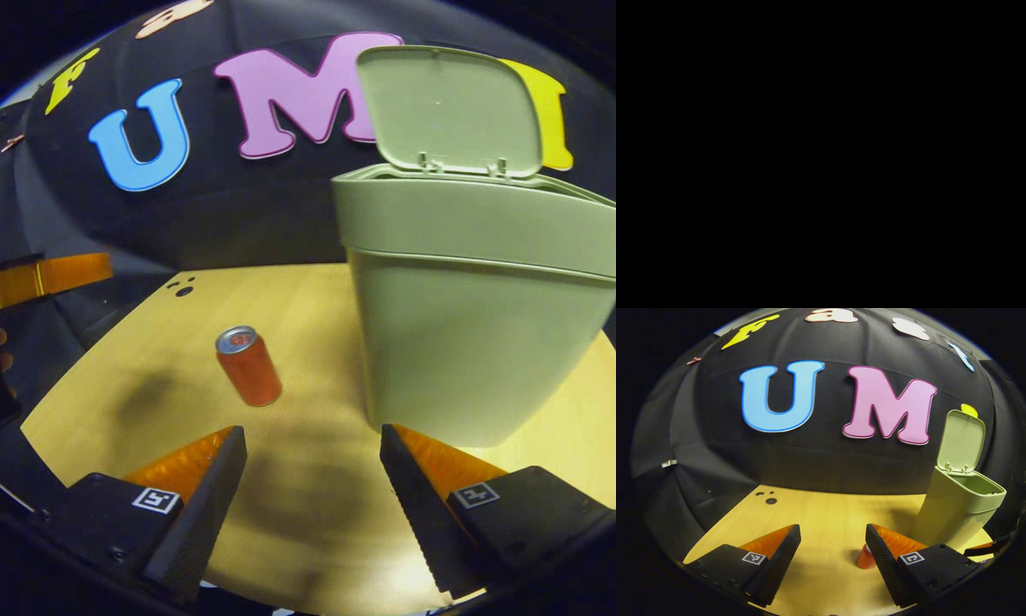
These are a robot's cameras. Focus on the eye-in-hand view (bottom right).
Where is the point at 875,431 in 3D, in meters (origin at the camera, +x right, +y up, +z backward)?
(0.199, 0.127, -0.462)

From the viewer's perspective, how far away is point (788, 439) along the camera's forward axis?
519 millimetres

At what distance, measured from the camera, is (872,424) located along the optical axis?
452 mm

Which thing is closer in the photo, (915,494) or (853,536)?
(853,536)

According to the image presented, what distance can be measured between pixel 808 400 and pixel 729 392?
14.93 inches

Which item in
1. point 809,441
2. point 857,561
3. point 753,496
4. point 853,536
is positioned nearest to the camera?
point 857,561

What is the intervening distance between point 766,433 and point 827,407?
0.872 ft

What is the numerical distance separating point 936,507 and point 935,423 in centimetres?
38.2

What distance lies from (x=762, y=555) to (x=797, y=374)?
1.780 ft

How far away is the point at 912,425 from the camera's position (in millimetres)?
416

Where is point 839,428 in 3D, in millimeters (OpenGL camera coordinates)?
(66, 139, -476)

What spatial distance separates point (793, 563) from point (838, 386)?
0.639 meters

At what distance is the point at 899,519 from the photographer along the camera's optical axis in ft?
1.420

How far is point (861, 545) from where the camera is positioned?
0.333 meters

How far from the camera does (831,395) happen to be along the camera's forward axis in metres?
0.427

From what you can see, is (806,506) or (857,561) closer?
(857,561)

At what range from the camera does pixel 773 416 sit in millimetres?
470

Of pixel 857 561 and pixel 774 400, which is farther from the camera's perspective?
pixel 774 400

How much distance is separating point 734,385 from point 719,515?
0.738 m

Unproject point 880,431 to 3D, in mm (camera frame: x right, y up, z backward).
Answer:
(214, 131, -456)

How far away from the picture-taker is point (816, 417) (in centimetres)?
46.7

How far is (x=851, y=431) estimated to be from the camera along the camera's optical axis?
474 mm

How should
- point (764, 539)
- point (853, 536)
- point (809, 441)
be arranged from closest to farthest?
1. point (764, 539)
2. point (853, 536)
3. point (809, 441)
